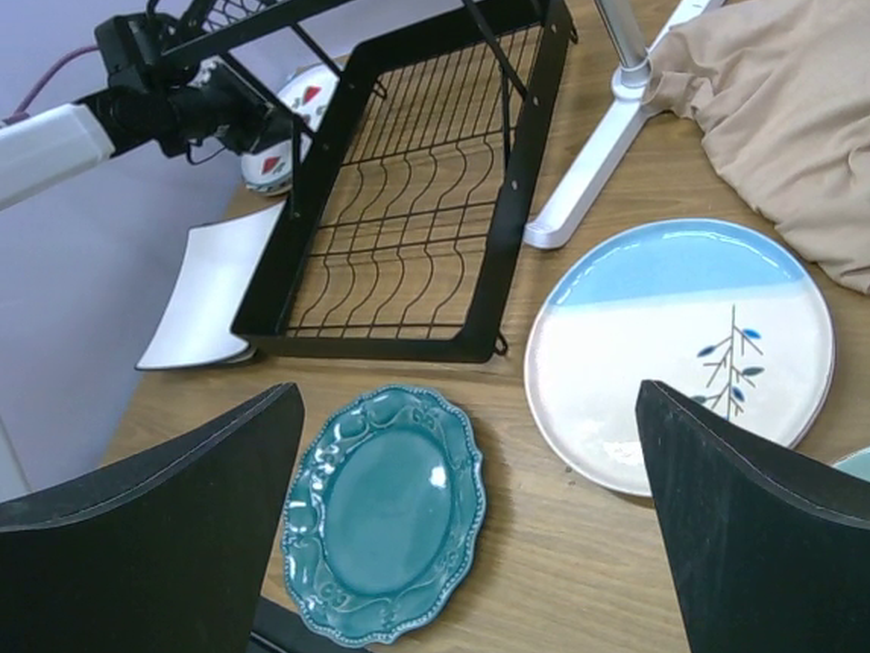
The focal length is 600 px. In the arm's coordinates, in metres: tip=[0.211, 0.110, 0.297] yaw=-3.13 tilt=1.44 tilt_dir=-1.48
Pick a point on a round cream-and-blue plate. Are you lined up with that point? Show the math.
Round cream-and-blue plate: at (684, 345)
Where the gripper would land if lowered straight down: (705, 558)
Offset right in the image ≈ 0.012 m, after correcting for the viewing angle (in raw pixels, the point is left of the landing spot)
Offset up in the image ≈ 0.138 m
Image right, in the arm's axes = (cos(yaw), sin(yaw)) = (cos(-3.13), sin(-3.13)) = (-1.000, -0.012)
Image up, in the arm's axes = (-sin(yaw), cos(yaw)) = (0.012, -1.000)
Move = offset right × image right + offset up × image up = 0.012 × (-1.000, -0.012) + 0.138 × (0.012, -1.000) = (-0.010, -0.138) m
New position = tip + move = (0.211, 0.110) + (-0.010, -0.138) = (0.201, -0.028) m
Length of the move = √((-0.010)² + (-0.138)²) = 0.138 m
Lined up (within 0.02 m)? 0.138 ≥ 0.02, so no
